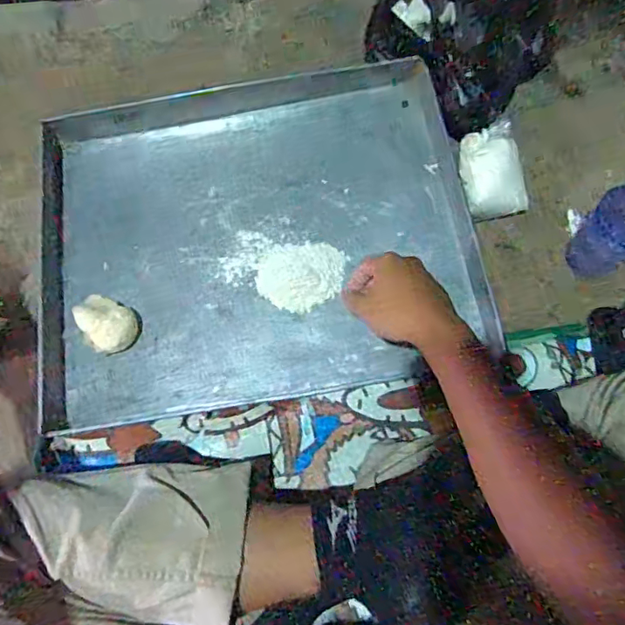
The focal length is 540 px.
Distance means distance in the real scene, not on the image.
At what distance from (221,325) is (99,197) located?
0.236 metres

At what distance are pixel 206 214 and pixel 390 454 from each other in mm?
378

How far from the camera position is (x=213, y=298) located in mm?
673

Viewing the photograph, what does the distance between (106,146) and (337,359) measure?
1.366ft

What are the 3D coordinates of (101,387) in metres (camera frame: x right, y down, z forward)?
(-0.245, 0.087, 0.632)

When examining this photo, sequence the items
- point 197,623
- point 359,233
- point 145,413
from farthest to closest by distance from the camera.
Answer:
point 359,233 → point 145,413 → point 197,623

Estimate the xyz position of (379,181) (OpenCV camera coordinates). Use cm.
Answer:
(8.7, -17.2, 71.3)

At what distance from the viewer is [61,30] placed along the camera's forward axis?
2.684 feet

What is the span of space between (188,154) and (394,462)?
471 millimetres

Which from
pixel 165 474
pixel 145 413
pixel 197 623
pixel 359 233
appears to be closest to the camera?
pixel 197 623

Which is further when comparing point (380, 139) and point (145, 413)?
point (380, 139)

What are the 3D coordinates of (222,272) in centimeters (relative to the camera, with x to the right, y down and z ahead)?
(-11.3, -5.0, 68.2)

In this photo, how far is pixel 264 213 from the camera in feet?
2.305

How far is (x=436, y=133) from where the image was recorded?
72.0 cm

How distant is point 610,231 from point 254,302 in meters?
0.440

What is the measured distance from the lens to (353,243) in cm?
69.0

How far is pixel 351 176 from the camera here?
2.345ft

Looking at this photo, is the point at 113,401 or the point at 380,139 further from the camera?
the point at 380,139

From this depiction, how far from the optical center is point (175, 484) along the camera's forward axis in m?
0.497

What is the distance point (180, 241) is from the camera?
2.290 feet

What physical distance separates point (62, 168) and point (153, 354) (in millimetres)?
279

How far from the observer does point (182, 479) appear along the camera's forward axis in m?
0.507

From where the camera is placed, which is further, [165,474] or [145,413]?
[145,413]
